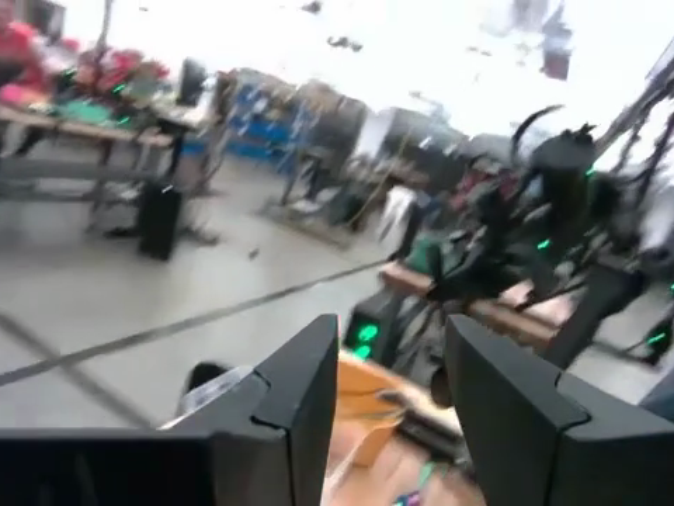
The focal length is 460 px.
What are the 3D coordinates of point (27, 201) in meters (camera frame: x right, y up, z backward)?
(-2.553, 0.422, -3.831)

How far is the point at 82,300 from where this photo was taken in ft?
8.671

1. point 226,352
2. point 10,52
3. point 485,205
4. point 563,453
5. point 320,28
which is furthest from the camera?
point 320,28

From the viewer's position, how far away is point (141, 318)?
104.39 inches

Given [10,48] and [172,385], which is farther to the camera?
[10,48]

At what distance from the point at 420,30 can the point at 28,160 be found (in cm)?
386.5

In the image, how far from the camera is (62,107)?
3.430 m

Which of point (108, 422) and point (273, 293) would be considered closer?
point (108, 422)

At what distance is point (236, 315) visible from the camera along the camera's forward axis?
3048 mm

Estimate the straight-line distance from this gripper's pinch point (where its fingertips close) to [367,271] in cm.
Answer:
490.9

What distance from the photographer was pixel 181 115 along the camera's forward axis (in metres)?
4.263

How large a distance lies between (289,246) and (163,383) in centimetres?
306.2

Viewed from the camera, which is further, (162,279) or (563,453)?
(162,279)

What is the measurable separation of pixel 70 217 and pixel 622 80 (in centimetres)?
498.9

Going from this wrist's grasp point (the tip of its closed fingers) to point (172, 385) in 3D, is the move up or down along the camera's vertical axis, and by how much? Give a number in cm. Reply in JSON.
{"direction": "down", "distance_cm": 59.4}

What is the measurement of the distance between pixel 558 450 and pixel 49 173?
3693mm

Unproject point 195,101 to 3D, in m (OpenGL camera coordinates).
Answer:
(-1.324, 1.421, -4.336)

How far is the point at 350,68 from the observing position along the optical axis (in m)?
5.134

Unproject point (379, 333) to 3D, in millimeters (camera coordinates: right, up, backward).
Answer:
(200, -374, -2098)

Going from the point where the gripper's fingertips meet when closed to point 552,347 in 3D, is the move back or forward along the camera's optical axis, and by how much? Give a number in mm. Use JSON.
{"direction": "forward", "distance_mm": 585}

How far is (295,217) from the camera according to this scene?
5.757 m

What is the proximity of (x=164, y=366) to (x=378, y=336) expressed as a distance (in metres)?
1.059

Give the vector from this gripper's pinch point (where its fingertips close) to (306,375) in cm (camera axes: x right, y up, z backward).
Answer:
(-1.9, 0.0, 3.6)

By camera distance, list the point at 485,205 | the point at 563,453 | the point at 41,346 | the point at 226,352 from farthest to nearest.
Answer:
the point at 226,352, the point at 41,346, the point at 485,205, the point at 563,453

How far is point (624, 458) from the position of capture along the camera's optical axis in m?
0.046

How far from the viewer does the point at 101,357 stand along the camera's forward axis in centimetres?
216.5

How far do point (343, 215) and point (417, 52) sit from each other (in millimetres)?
2009
